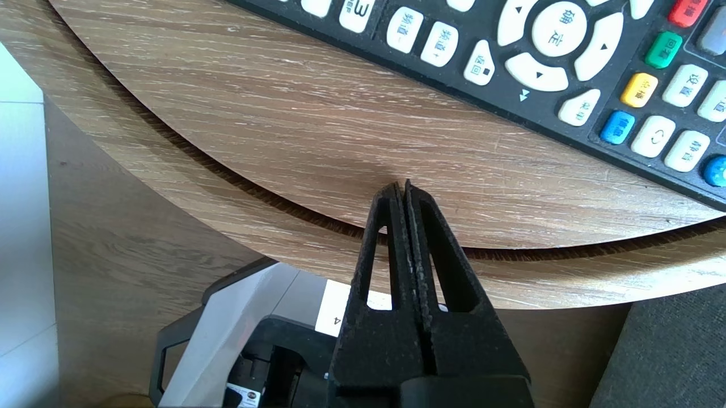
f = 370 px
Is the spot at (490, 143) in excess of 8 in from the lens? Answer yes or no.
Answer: no
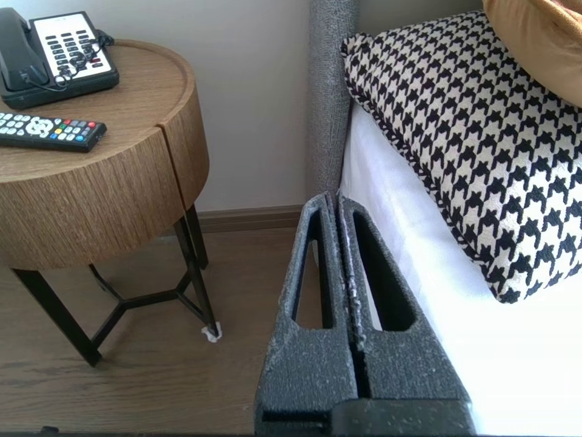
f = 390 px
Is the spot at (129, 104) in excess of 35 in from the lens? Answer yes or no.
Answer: no
